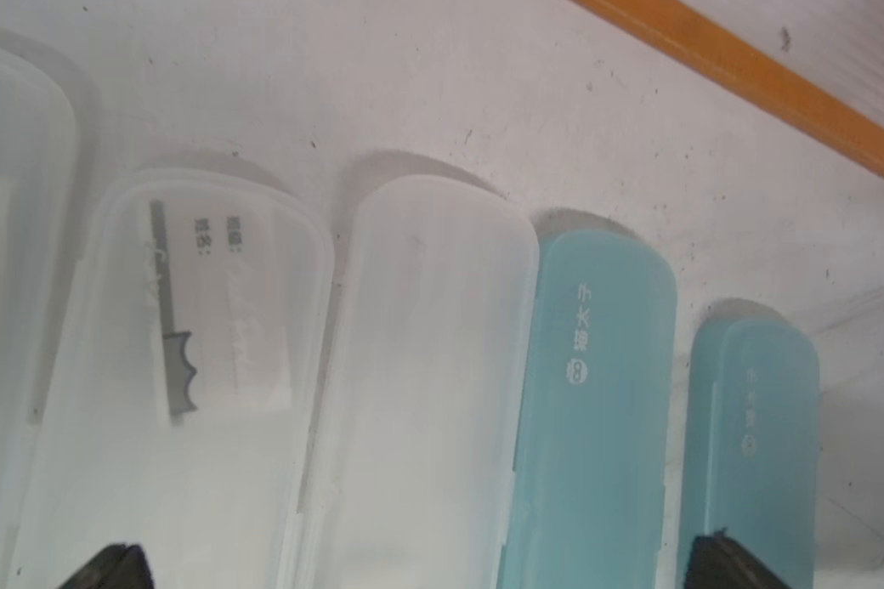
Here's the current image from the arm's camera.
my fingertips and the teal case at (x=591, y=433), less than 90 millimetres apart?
no

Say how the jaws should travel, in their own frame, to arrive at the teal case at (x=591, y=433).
right by 81 millimetres, down by 88 millimetres, forward by 117 millimetres

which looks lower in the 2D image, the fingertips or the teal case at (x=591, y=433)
the fingertips

